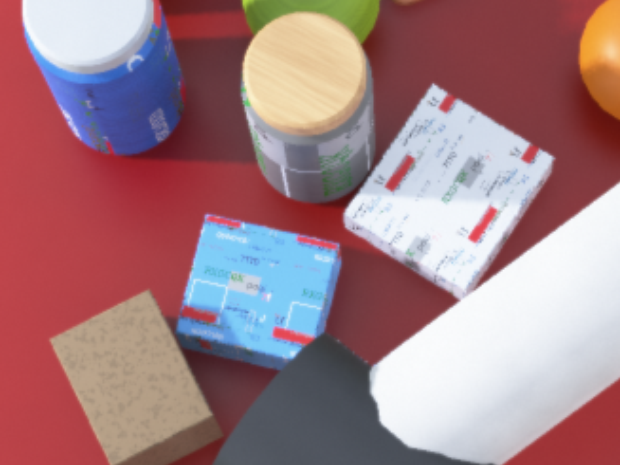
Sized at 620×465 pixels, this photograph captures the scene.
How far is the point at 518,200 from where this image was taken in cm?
104.8

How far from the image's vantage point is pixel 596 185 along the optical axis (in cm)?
107.7

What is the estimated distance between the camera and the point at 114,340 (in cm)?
100.5

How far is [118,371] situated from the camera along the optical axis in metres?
1.00

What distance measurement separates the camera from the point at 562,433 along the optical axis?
1.04 metres
